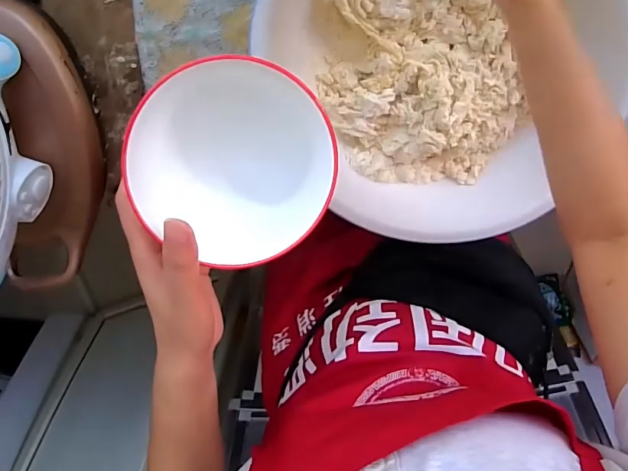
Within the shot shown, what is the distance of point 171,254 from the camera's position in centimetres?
25.2

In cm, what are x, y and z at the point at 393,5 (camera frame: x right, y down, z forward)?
(7.1, -20.9, 38.8)

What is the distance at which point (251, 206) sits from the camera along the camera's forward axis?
0.306m

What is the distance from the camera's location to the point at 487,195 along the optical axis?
46.1cm

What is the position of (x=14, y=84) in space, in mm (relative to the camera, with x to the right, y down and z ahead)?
(-306, -138, 386)

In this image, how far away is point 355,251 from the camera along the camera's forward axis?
596 mm

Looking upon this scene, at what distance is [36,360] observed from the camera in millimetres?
1437

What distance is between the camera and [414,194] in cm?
47.1

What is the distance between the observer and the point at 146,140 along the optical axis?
0.283 metres

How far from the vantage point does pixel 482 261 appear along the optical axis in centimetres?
47.8

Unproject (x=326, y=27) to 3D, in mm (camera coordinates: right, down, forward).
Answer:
(10, -201, 427)

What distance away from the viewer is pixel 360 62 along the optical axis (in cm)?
44.3
